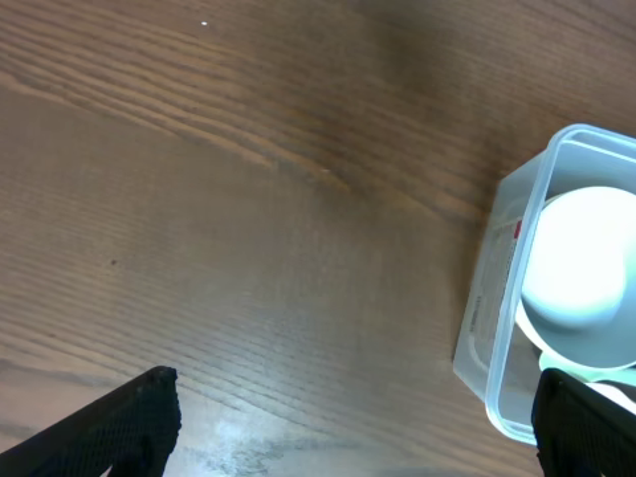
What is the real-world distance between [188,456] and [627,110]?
0.443m

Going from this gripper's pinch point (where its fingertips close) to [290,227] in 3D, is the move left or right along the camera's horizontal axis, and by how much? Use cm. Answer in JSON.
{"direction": "left", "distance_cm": 2.6}

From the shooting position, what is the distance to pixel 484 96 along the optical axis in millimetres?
340

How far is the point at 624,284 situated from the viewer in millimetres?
299

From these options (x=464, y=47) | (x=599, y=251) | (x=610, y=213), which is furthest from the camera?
(x=464, y=47)

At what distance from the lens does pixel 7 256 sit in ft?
1.068

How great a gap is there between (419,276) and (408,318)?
1.32 inches

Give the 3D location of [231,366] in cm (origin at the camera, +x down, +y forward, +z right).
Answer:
(9.4, 32.1, -6.3)

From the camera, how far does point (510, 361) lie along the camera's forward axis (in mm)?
324

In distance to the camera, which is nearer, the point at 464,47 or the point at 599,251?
the point at 599,251

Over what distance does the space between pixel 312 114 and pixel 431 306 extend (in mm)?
175

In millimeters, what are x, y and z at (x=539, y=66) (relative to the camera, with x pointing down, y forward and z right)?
(-143, 343, 185)

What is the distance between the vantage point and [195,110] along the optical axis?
33.6cm

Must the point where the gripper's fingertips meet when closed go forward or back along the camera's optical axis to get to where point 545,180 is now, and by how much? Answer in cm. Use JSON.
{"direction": "forward", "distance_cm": 13.9}

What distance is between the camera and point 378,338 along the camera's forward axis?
1.063 ft

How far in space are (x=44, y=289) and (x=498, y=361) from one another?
312mm

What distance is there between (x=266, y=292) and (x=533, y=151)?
24.0 centimetres

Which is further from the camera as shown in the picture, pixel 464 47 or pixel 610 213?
pixel 464 47

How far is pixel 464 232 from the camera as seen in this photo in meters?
0.331

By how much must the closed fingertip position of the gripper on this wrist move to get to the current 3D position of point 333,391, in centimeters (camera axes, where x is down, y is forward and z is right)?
(8.0, 22.6, 0.5)

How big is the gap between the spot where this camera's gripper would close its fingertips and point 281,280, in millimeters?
234

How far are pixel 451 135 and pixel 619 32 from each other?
0.587 ft

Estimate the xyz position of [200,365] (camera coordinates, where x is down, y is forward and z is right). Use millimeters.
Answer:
(93, 321, -85)

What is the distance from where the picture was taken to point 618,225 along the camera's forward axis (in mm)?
289

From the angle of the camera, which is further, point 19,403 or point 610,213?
point 19,403

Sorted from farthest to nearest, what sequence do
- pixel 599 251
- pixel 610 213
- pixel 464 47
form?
pixel 464 47
pixel 599 251
pixel 610 213

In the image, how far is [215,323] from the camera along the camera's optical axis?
12.74 inches
